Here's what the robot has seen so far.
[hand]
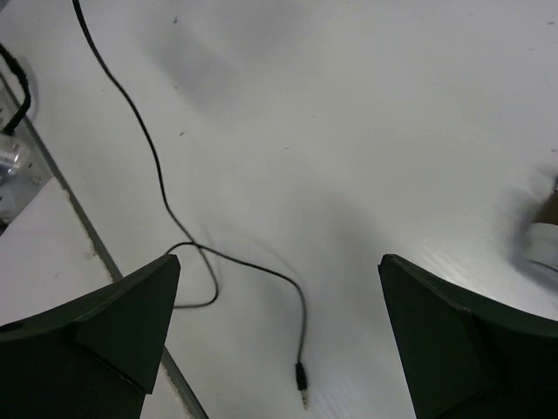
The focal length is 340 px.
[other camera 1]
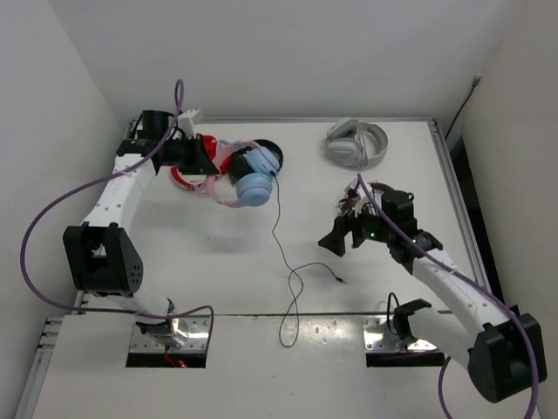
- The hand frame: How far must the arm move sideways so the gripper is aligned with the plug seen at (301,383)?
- Right 15 mm.
